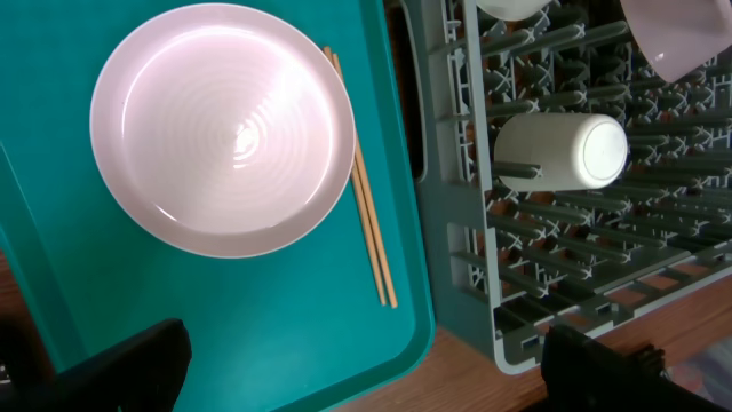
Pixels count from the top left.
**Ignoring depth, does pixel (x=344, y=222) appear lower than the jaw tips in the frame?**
nope

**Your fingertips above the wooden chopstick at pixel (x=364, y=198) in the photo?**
nope

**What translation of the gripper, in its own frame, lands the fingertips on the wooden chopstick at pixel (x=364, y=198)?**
0.3 centimeters left, 7.0 centimeters down, 23.7 centimeters forward

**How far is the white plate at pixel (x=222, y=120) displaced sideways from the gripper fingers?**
11.2 centimeters left

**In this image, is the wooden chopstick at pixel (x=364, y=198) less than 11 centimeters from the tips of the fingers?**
nope

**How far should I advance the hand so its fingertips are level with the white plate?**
21.6 centimeters

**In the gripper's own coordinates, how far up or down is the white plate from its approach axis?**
0.6 centimeters up

